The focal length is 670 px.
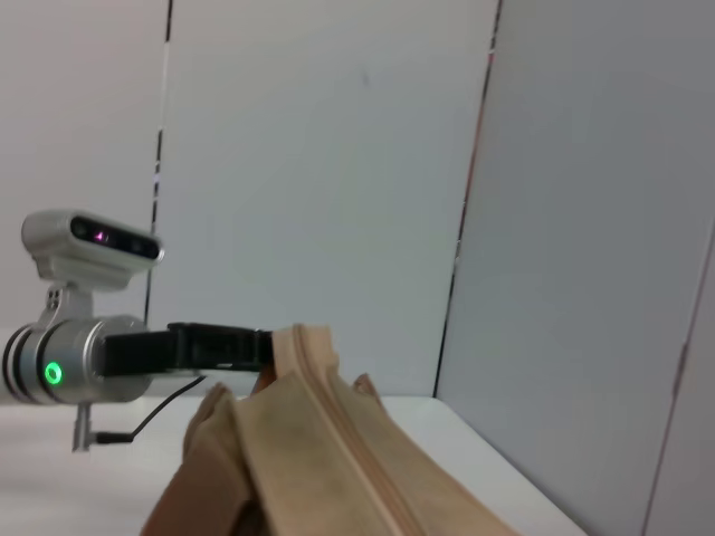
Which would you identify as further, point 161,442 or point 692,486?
point 161,442

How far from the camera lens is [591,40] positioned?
2.391ft

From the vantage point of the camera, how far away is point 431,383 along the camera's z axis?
98.9cm

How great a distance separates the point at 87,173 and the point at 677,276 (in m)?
0.627

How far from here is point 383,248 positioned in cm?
91.7

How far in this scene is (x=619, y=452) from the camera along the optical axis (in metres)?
0.641

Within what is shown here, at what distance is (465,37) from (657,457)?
1.854 ft

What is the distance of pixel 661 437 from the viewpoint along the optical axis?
59.9cm

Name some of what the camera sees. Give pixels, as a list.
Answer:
- zipper [358, 448]

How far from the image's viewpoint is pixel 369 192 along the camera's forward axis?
0.893 metres

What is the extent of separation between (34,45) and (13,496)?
0.462 m

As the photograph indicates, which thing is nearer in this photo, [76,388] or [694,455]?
[76,388]

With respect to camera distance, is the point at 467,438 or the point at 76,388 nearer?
the point at 76,388

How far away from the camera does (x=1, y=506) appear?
22.98 inches

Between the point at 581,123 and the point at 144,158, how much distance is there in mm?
494

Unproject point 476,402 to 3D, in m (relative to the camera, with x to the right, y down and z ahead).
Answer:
(0.142, 0.170, 0.863)

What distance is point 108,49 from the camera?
75.6 centimetres

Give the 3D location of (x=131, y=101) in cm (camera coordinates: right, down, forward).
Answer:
(-26.6, -19.2, 77.6)
